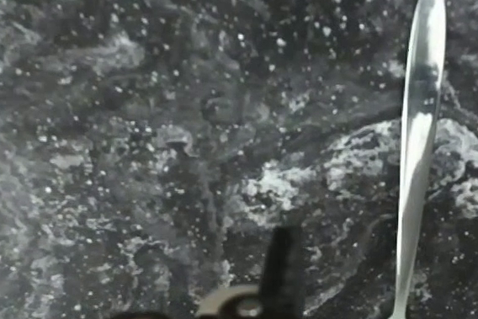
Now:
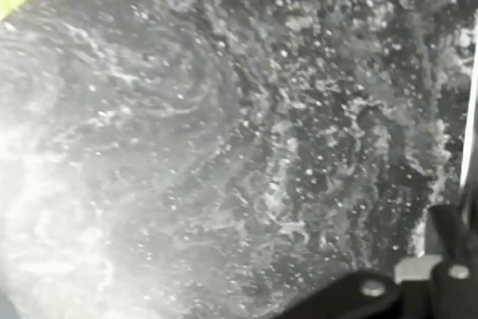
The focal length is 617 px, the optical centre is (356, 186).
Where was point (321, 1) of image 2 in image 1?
[94, 141]
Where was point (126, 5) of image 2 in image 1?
out of view
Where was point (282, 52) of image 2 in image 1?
[46, 188]
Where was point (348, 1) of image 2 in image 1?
[126, 144]
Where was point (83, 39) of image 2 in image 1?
out of view
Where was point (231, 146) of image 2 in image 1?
out of view
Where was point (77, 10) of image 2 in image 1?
out of view
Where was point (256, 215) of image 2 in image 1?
out of view
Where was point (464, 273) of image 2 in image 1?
on the gripper
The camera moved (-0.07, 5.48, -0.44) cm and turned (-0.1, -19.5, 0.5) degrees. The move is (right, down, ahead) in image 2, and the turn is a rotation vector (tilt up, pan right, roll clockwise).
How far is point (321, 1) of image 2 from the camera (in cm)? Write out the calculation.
In image 1: (94, 141)
Lens distortion: small
Corrected for the turn = (94, 141) rotated by (0.1, 19.5, -0.5) degrees = (318, 145)
Disparity in y = 145 - 1 = 144 px
Pixels from centre = 145 - 186 = -41 px
Depth = (focal length * move down - pixels from centre * move ahead) / disparity = (617 * 5.48 - (-41) * (-0.44)) / 144 = (3381.16 - 18.04) / 144 = 3363.12 / 144 = 23.4 cm
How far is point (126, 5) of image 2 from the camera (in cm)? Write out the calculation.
In image 1: out of view, so can't triangulate
Depth: about 25.5 cm
